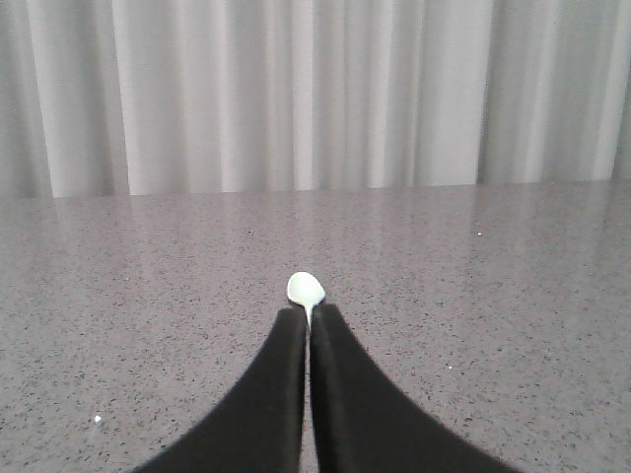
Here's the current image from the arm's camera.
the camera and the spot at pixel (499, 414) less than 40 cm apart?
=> yes
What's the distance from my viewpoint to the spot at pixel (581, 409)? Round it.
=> 29 cm
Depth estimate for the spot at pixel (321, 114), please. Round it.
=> 78 cm
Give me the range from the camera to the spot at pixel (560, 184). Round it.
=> 80 cm
